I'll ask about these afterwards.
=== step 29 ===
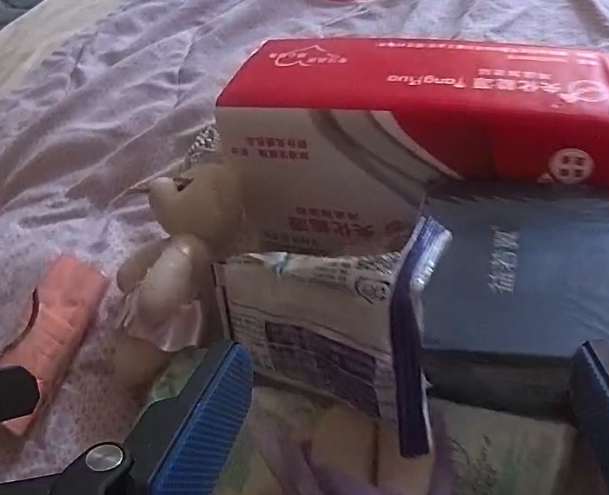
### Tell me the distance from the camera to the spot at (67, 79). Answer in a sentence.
From the lens, the spot at (67, 79) is about 411 millimetres away.

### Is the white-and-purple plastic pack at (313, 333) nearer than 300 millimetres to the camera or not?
yes

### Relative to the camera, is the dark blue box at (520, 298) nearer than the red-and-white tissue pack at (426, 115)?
yes

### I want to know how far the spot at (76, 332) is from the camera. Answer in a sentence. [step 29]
The spot at (76, 332) has a depth from the camera of 243 millimetres.

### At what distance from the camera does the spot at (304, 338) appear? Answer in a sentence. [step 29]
Seen from the camera, the spot at (304, 338) lies at a depth of 168 millimetres.

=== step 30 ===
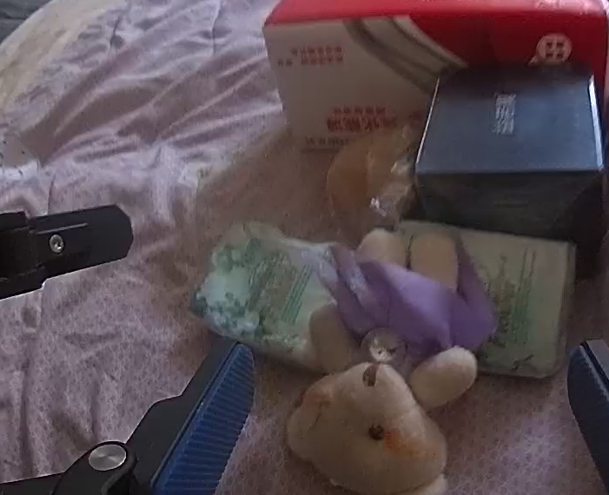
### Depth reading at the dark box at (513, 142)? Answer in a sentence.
Seen from the camera, the dark box at (513, 142) lies at a depth of 193 millimetres.

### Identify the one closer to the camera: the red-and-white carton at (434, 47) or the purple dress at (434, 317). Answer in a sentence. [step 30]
Looking at the red-and-white carton at (434, 47) and the purple dress at (434, 317), what sits nearer the lens is the purple dress.

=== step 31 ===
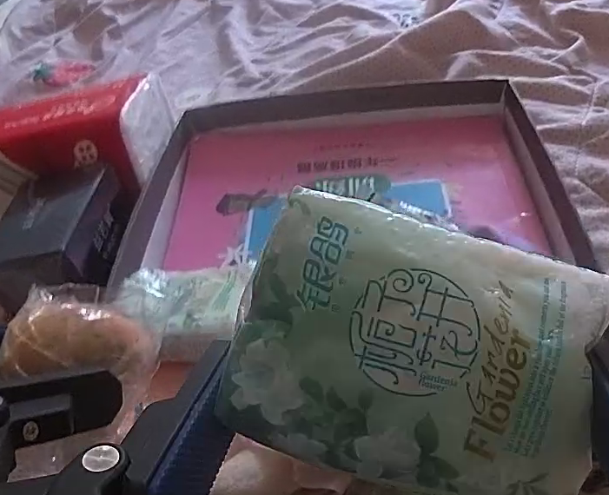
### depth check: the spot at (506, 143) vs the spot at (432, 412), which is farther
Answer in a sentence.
Comparing how far the spot at (506, 143) and the spot at (432, 412) are from the camera, the farther is the spot at (506, 143).

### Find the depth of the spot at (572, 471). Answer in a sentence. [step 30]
Along the camera's viewing axis, the spot at (572, 471) is 166 millimetres out.

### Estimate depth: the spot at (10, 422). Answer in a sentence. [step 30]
Measured from the camera, the spot at (10, 422) is 254 millimetres away.

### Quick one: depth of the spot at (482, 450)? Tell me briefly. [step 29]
The spot at (482, 450) sits 161 millimetres from the camera.

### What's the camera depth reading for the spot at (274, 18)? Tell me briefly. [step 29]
The spot at (274, 18) sits 414 millimetres from the camera.

